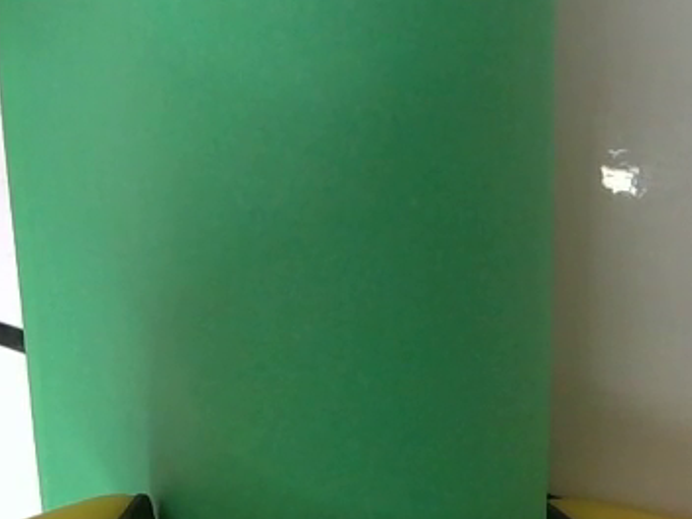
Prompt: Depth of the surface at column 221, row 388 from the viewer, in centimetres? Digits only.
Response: 7.6

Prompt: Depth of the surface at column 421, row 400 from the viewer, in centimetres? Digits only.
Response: 6.9

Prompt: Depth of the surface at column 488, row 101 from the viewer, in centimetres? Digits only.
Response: 6.4

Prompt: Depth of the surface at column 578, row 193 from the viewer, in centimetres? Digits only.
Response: 8.2

